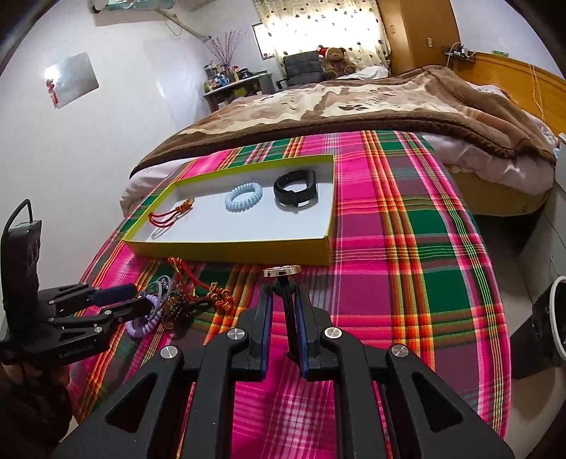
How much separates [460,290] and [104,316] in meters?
0.286

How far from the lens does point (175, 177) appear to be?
1.515 ft

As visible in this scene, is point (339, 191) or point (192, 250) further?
point (339, 191)

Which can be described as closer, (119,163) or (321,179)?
(321,179)

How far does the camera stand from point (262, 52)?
192.2 centimetres

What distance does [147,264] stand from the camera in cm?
24.9

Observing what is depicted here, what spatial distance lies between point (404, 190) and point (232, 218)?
210 millimetres

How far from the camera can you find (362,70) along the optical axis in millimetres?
1747

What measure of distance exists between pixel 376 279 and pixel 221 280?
13.8 cm

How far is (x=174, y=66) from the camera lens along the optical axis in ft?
5.020

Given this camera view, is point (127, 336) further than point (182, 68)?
No

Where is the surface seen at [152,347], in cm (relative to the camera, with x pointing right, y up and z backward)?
(-12.0, -10.4, -15.8)

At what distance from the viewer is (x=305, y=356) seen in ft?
0.224

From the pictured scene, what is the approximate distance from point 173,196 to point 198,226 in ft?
0.410

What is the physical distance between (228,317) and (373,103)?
3.290 feet

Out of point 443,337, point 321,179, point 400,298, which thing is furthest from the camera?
point 321,179

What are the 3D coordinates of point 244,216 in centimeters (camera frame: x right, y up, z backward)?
(-4.5, 2.4, -25.8)

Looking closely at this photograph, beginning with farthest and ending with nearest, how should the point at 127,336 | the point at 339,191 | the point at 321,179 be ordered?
1. the point at 321,179
2. the point at 339,191
3. the point at 127,336

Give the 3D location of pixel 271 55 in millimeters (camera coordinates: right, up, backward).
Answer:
(-116, 2180, -1944)

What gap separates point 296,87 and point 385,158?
195.1 centimetres

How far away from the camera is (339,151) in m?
0.325

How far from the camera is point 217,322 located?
0.547 ft

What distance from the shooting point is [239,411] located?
0.108 meters
